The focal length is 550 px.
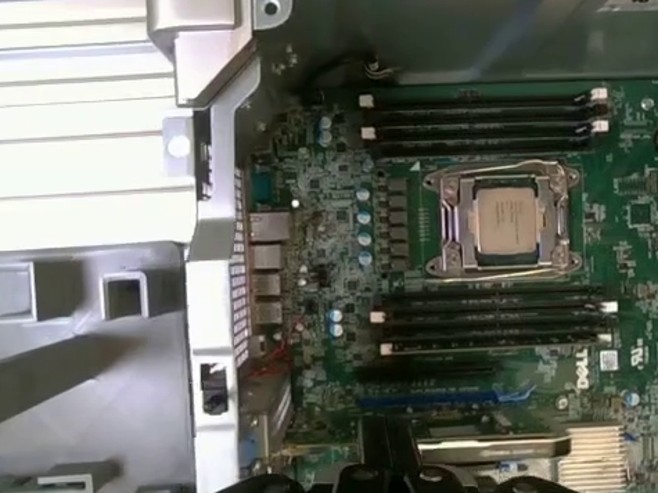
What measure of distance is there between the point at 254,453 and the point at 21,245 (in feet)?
0.818

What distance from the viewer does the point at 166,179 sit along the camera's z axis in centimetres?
38.2

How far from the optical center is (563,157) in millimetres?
356

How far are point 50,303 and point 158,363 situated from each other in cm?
7.9

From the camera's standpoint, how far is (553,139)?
13.93 inches

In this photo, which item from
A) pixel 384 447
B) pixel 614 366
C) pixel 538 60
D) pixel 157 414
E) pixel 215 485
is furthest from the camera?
pixel 157 414

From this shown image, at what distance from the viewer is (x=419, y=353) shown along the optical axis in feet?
1.163

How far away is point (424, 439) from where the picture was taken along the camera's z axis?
0.937ft

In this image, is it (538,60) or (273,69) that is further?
(538,60)

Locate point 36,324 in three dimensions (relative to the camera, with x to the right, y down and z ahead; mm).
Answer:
(-200, 54, 375)

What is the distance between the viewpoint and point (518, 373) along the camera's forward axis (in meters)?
0.353

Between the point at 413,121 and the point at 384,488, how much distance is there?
28.7 centimetres

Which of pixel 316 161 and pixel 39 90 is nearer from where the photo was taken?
pixel 316 161

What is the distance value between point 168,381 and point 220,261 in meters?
0.200

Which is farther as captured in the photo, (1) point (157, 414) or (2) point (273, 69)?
(1) point (157, 414)

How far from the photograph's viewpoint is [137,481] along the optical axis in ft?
1.220

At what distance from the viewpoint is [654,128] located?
352mm

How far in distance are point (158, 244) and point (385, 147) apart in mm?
167

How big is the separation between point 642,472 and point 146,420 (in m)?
0.336

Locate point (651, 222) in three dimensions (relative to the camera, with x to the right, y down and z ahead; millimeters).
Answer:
(212, -16, 350)

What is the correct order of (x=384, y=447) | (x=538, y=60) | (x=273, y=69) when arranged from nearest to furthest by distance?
(x=384, y=447)
(x=273, y=69)
(x=538, y=60)

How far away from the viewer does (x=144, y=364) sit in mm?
374

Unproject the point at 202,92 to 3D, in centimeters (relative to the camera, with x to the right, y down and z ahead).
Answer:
(-4.9, -6.0, 21.6)
